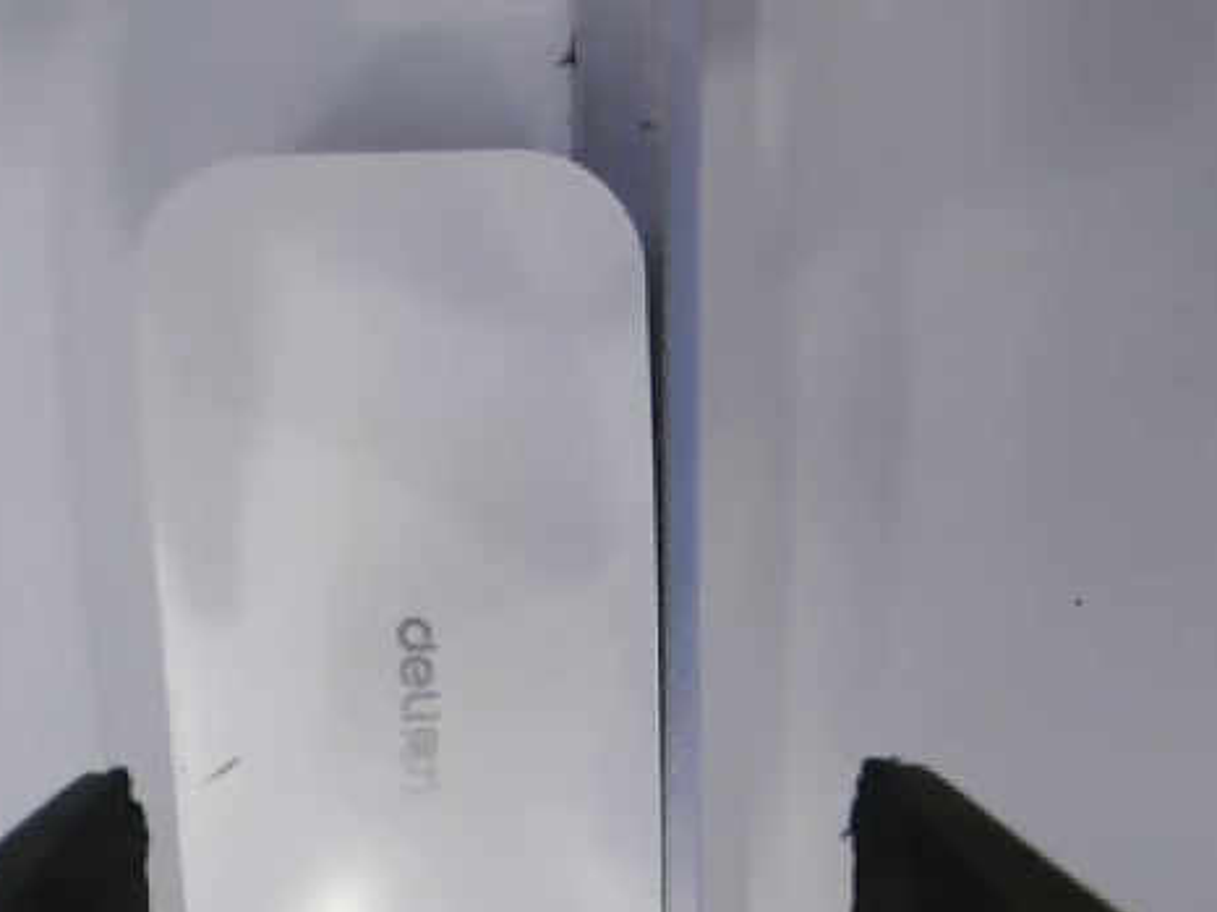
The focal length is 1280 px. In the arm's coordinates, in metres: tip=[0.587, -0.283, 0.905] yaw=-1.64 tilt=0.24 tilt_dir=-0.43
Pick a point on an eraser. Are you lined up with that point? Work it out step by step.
Eraser: pixel (400, 654)
Where the gripper would land: (464, 725)
Error right in the picture: about -0.008 m
Error up in the picture: about 0.008 m
Picture right, in the arm's axes = (cos(yaw), sin(yaw)) = (cos(-1.64), sin(-1.64)) = (-0.069, -0.998)
Picture up, in the arm's axes = (-sin(yaw), cos(yaw)) = (0.998, -0.069)
Move = error right * picture right + error up * picture up = -0.008 * (-0.069, -0.998) + 0.008 * (0.998, -0.069) = (0.009, 0.007) m
Target = tip + move = (0.587, -0.283) + (0.009, 0.007) = (0.596, -0.276) m
Distance to move = sqrt(0.009^2 + 0.007^2) = 0.011 m
Lined up (within 0.02 m)? 0.011 < 0.02, so yes
